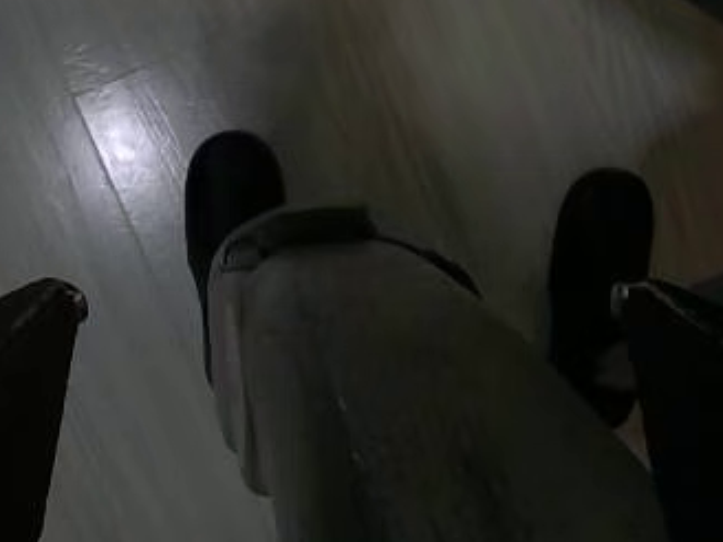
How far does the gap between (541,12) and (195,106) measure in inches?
9.47

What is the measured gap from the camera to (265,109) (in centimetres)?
58.7

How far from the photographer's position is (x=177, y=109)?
576mm

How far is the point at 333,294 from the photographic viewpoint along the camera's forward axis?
214 millimetres

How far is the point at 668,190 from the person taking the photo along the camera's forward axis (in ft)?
2.123

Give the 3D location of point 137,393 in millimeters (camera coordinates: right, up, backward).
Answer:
(-152, -83, -607)

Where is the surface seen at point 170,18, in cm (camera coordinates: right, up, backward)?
(-12.2, 16.2, -56.3)

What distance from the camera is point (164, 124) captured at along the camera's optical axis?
576 mm

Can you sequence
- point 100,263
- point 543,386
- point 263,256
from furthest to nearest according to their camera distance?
point 100,263, point 263,256, point 543,386

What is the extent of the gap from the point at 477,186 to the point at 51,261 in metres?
0.290

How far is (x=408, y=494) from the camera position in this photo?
133mm

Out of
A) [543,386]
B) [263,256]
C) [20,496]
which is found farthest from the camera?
[263,256]

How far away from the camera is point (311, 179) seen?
602 millimetres

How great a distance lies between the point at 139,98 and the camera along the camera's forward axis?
1.867 ft

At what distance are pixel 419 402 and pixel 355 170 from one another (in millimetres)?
460

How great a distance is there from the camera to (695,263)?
657 mm

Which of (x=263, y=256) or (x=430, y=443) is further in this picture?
(x=263, y=256)

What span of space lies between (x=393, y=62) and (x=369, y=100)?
3.0cm

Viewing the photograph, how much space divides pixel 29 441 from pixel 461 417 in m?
0.077

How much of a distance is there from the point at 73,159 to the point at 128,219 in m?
0.053

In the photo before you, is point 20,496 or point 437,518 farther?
point 437,518

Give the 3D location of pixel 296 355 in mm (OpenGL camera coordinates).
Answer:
(-14, -17, -187)

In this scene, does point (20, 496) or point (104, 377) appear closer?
point (20, 496)
